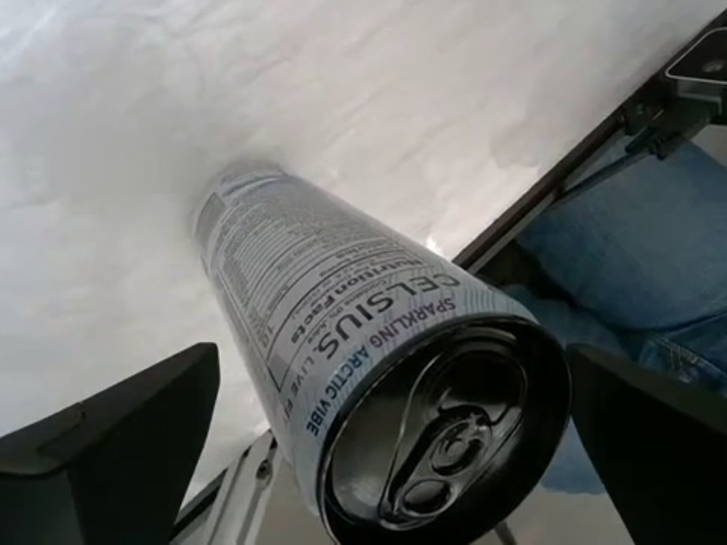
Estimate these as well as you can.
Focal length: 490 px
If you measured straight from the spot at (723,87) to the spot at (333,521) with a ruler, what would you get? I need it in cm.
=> approximately 28.8 cm
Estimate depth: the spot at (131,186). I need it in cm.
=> approximately 19.3 cm
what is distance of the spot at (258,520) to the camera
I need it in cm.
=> approximately 24.8 cm
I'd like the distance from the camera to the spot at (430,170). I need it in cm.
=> approximately 25.1 cm
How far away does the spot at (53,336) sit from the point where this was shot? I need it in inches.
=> approximately 7.9 in
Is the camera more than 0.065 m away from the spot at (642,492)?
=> yes
